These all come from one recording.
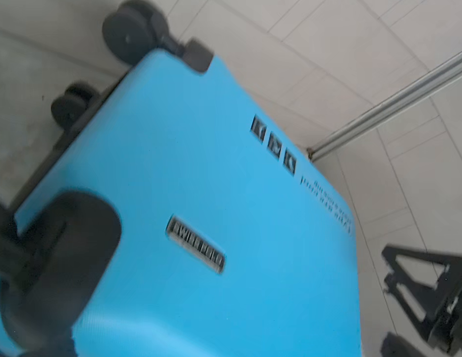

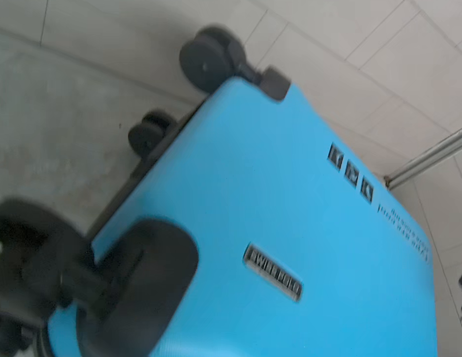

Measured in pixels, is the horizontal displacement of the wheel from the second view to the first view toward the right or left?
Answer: left
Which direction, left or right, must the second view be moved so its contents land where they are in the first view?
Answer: left
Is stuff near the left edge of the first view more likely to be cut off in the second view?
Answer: no
